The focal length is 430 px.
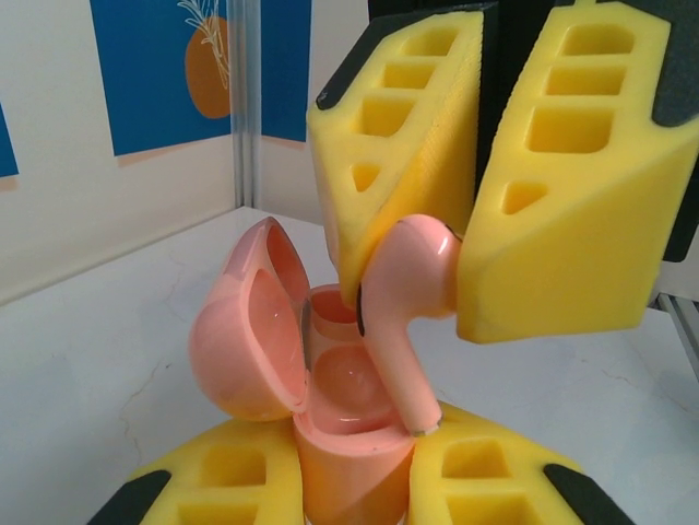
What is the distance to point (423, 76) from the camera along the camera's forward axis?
8.2 cm

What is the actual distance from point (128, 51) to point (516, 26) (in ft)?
2.05

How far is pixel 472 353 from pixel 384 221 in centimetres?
42.8

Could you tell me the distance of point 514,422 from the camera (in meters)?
0.38

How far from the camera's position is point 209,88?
28.53 inches

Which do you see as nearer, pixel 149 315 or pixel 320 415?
pixel 320 415

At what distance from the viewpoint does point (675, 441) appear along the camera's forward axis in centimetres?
36.9

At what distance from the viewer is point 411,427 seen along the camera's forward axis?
68 millimetres

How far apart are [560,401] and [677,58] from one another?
16.03 inches

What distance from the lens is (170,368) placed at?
404mm

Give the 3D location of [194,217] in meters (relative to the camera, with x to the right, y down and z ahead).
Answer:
(-0.279, -0.077, 0.769)

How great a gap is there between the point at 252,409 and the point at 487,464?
38 millimetres

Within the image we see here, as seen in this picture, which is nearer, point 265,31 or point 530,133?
point 530,133

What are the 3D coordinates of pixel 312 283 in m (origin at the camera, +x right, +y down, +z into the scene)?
(-0.050, 0.031, 0.572)

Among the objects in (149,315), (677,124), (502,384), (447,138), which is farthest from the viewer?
(149,315)

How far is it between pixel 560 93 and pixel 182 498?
8.3 cm

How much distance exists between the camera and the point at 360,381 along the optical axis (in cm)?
7.4

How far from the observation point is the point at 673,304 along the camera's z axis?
59.9cm

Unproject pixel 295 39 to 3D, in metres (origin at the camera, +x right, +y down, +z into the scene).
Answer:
(-0.094, -0.375, 0.728)

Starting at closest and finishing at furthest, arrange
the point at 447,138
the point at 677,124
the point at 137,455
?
the point at 677,124 < the point at 447,138 < the point at 137,455

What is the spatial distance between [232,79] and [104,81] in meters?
0.26

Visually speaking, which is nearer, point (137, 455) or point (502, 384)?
point (137, 455)

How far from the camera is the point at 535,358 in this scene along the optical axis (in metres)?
0.46
